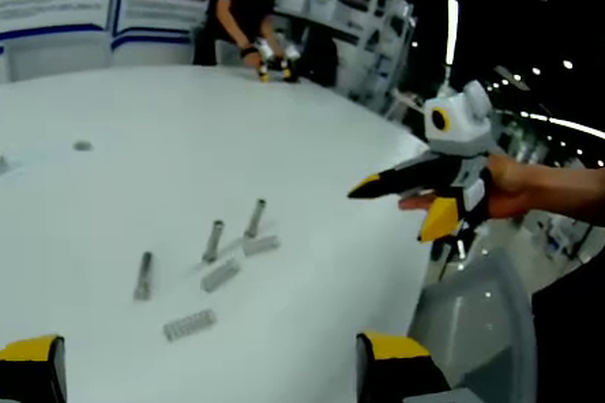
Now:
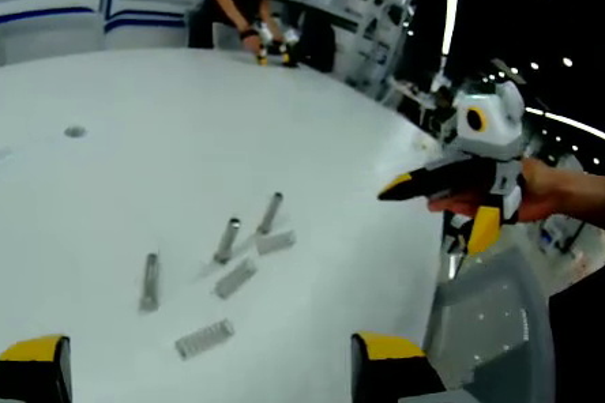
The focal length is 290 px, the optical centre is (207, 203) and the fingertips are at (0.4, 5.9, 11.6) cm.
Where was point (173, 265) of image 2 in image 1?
[167, 262]
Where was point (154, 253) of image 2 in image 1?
[150, 252]
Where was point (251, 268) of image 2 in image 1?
[235, 267]
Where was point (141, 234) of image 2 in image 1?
[138, 236]
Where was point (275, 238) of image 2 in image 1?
[261, 242]
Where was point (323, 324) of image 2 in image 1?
[303, 318]
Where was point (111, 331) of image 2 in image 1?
[108, 318]
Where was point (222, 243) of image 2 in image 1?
[209, 243]
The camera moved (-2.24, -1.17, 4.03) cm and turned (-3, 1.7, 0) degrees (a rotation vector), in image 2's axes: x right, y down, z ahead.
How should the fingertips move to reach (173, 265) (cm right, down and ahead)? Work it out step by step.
Same point in image 1: (167, 262)
Lens distortion: small
With the camera's turn undone = (167, 262) rotated by (3, -1.7, 0) degrees = (159, 247)
Disparity in y = 247 - 265 = -18 px
Pixels from centre = 247 - 203 = 44 px
Depth = (focal length * move down - pixels from centre * move ahead) / disparity = (290 * (-1.17) - 44 * 4.03) / (-18) = (-339.3 - 177.32) / (-18) = -516.62 / (-18) = 28.7 cm
Right of the camera = (x - centre x) * depth / focal length = (173 - 207) * 28.7 / 290 = -3.4 cm
Down from the camera = (y - centre y) * depth / focal length = (265 - 203) * 28.7 / 290 = 6.1 cm
Offset = (right, down, depth) - fingertips = (-3.4, 6.1, 28.7) - (0.4, 5.9, 11.6) = (-3.8, 0.2, 17.1) cm
Between the fingers? no
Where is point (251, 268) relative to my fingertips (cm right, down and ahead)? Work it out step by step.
Same point in image 1: (235, 267)
Lens distortion: small
With the camera's turn undone = (235, 267) rotated by (3, -1.7, 0) degrees = (226, 251)
Disparity in x = 226 - 251 = -25 px
Pixels from centre = 226 - 207 = 19 px
Depth = (focal length * move right - pixels from centre * move ahead) / disparity = (290 * (-2.24) - 19 * 4.03) / (-25) = (-649.6 - 76.57) / (-25) = -726.17 / (-25) = 29.0 cm
Right of the camera ~ 4.6 cm
Down from the camera ~ 6.7 cm
Offset = (right, down, depth) - fingertips = (4.6, 6.7, 29.0) - (0.4, 5.9, 11.6) = (4.2, 0.8, 17.4) cm
Between the fingers? no
